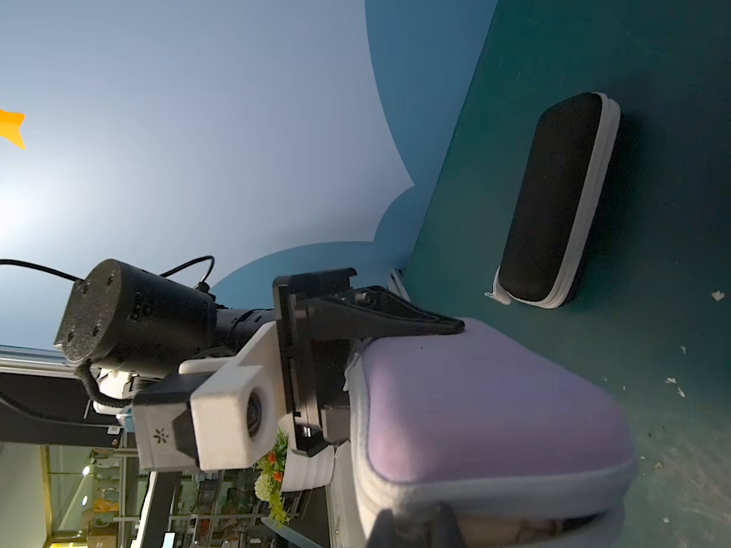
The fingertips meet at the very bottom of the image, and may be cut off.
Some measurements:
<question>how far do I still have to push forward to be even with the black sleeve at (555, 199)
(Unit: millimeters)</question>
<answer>284 millimeters</answer>
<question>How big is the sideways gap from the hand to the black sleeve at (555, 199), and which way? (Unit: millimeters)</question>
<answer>right by 127 millimeters</answer>
